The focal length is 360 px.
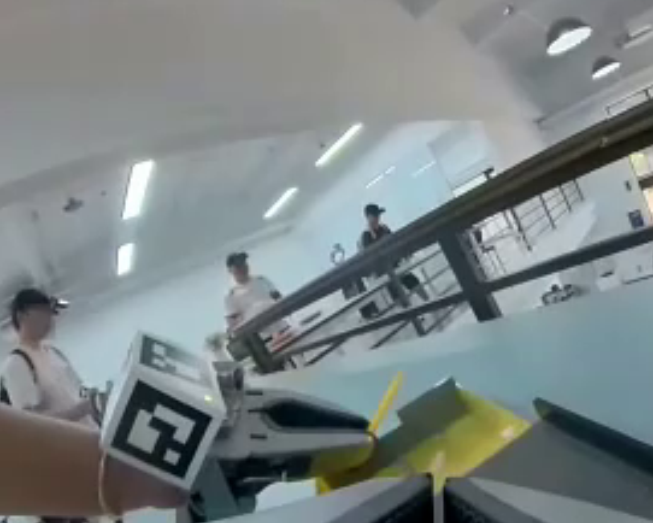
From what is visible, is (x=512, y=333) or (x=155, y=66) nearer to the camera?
(x=512, y=333)

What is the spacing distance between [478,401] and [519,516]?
30.3 centimetres

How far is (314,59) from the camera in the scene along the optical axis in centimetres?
331.7

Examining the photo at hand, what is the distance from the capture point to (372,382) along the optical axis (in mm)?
737

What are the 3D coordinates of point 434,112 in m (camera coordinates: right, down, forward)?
(1.240, -1.855, 4.209)

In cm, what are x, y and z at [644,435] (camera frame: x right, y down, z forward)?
(23.5, 13.4, 19.0)

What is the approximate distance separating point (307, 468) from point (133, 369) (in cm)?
14.3

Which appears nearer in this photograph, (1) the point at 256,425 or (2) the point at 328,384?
(1) the point at 256,425

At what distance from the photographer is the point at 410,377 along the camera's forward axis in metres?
0.64

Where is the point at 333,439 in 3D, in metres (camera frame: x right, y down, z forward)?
(0.001, 0.137, 0.268)

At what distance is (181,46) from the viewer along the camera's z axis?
2.66 m

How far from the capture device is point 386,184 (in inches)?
223.51

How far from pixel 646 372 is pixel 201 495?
398 mm

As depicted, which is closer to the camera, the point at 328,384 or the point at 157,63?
the point at 328,384

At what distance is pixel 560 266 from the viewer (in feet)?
2.27

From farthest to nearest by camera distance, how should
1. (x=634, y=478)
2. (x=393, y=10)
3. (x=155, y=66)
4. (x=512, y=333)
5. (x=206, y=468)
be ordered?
1. (x=393, y=10)
2. (x=155, y=66)
3. (x=512, y=333)
4. (x=206, y=468)
5. (x=634, y=478)

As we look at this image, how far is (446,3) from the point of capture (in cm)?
387.0

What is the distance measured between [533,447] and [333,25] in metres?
4.08

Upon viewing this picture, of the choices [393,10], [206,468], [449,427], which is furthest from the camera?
[393,10]

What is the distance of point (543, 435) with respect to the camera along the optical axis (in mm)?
191

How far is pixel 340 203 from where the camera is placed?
5970mm

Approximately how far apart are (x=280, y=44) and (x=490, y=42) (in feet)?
11.21

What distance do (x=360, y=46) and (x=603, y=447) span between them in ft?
13.71
